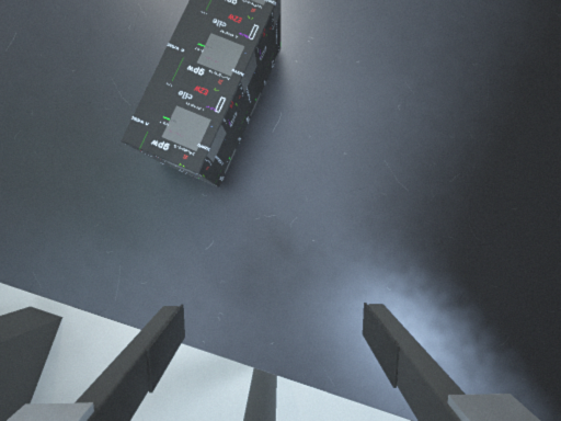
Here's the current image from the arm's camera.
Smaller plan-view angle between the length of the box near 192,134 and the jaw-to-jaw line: 67°
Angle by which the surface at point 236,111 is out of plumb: 0°
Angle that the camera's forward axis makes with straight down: 4°
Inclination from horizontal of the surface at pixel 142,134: 0°
